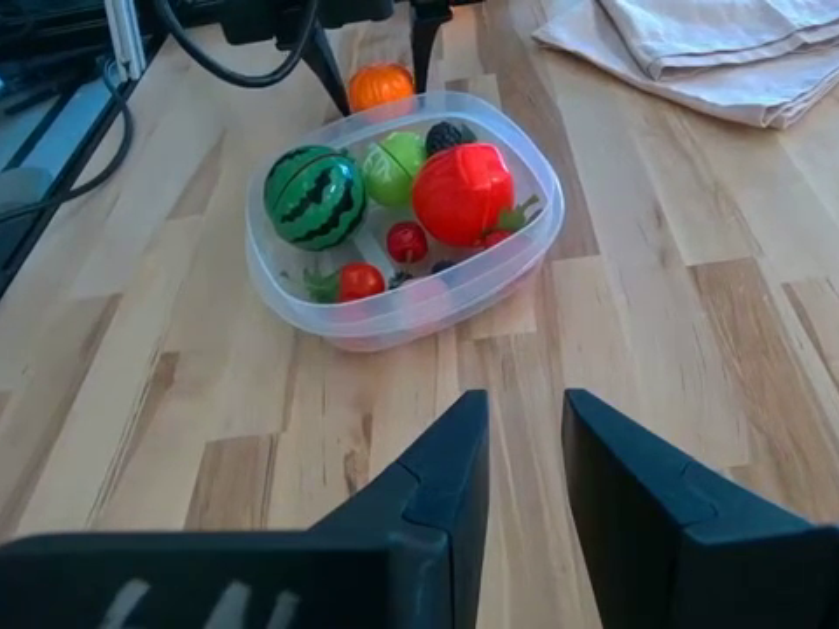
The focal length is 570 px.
**Distance of the green apple at [395, 154] from the gripper fingertips in inches?**
9.6

**Gripper-to-striped melon at [315, 198] alignment offset, please. [inches] Positive means left and down.**
(3.9, -0.4)

